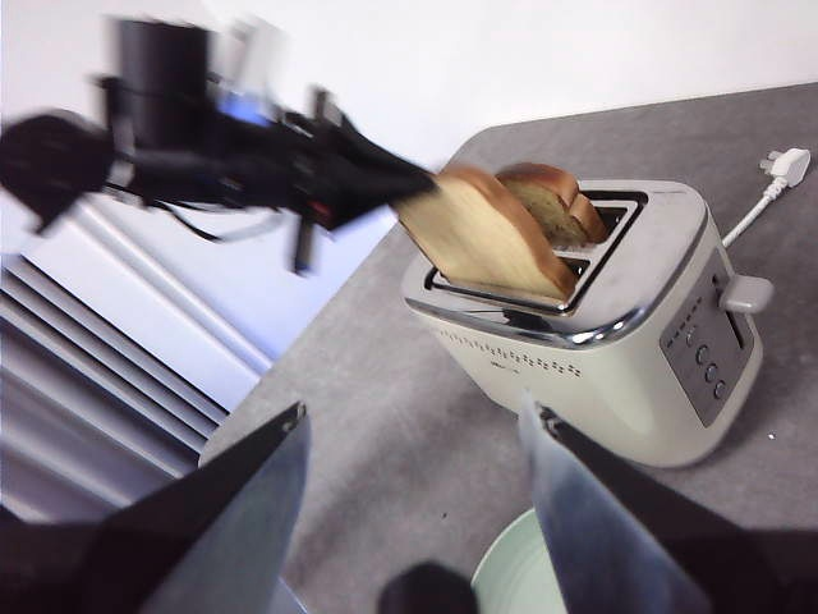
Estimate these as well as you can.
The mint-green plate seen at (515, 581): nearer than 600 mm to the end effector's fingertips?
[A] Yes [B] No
A
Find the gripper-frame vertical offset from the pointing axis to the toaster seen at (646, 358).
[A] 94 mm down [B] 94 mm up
A
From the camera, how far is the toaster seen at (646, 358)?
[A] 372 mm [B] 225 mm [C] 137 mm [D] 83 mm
A
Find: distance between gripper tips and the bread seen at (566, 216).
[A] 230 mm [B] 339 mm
B
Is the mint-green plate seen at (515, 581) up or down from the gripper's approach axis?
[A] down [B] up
A
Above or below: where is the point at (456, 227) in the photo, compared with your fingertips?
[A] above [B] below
A
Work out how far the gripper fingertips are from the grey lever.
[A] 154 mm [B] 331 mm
B
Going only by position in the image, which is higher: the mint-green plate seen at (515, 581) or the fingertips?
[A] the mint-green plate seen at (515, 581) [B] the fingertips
B
